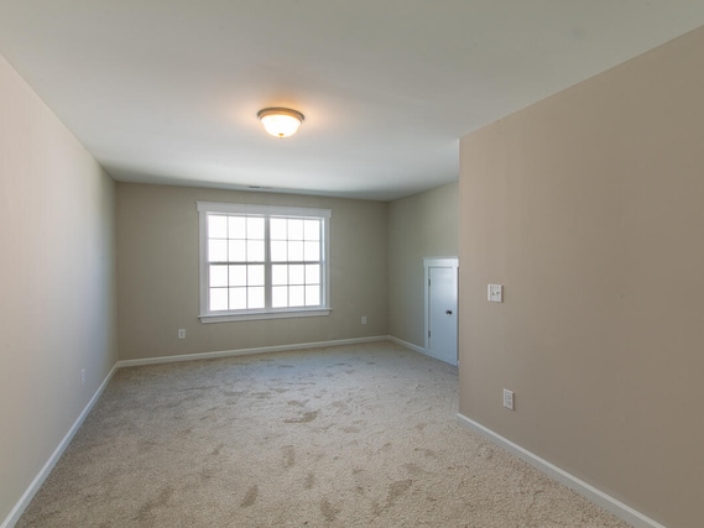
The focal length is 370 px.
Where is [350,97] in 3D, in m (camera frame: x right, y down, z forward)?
(-0.01, -1.06, 2.35)

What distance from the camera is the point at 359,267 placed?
20.2 ft

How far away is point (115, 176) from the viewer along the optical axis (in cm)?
440

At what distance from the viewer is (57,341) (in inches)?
99.7

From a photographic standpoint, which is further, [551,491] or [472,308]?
[472,308]

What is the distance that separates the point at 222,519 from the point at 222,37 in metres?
2.41

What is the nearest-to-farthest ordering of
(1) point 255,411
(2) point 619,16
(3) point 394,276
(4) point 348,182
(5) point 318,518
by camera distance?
1. (2) point 619,16
2. (5) point 318,518
3. (1) point 255,411
4. (4) point 348,182
5. (3) point 394,276

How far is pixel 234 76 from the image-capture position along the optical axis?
6.80ft

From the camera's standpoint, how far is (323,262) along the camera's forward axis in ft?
19.5

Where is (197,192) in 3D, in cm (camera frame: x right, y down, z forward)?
(-216, -100, 512)

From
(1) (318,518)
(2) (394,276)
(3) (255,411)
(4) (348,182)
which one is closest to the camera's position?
(1) (318,518)

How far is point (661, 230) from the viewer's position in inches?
71.7

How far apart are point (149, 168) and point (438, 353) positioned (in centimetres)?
428

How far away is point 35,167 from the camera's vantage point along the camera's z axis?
2.23 metres

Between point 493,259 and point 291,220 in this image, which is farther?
point 291,220

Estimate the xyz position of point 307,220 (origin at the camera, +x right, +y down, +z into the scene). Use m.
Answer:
(-0.71, -0.69, 5.87)

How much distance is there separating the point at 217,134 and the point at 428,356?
12.9 feet

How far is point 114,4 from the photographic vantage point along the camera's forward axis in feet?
4.84

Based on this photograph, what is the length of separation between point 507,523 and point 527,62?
7.88 ft

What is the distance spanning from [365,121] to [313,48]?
1.01 m

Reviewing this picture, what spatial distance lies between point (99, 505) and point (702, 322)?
319 cm

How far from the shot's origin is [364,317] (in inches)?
244
